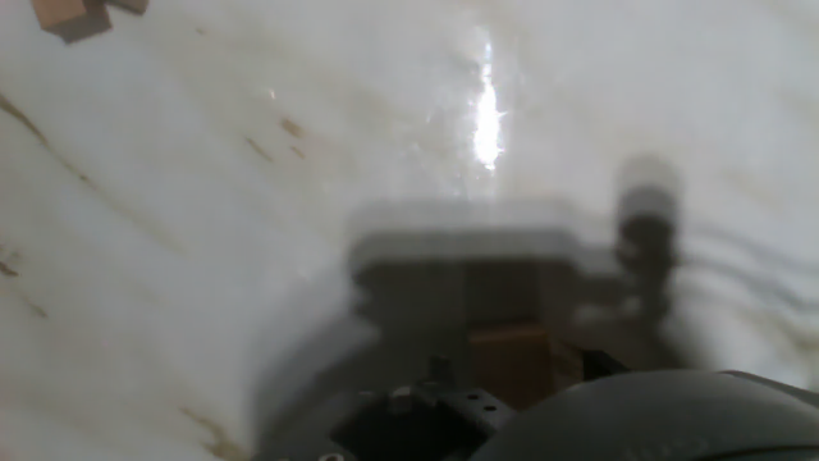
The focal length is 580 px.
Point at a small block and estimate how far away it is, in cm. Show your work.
Position in the image: (74, 19)
Endpoints: (39, 21), (109, 21)
Apparent size = 109 − 39 = 70 px
Actual size ≈ 2.9 cm
Depth = focal length × actual size ÷ apparent size = 580 × 2.9 ÷ 70 = 24.0 cm
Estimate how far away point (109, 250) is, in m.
0.253
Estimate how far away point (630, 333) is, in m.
0.251
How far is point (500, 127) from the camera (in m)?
0.246
